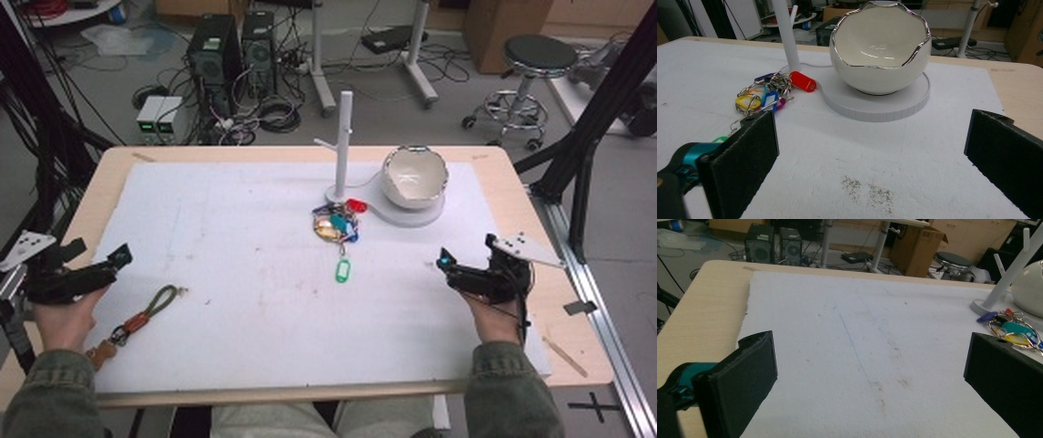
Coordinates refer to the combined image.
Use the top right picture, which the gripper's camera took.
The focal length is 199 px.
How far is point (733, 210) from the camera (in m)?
0.061
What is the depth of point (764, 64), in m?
0.411
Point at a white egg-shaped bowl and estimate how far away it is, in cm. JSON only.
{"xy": [880, 50], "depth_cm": 31.3}
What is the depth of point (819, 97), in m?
0.305
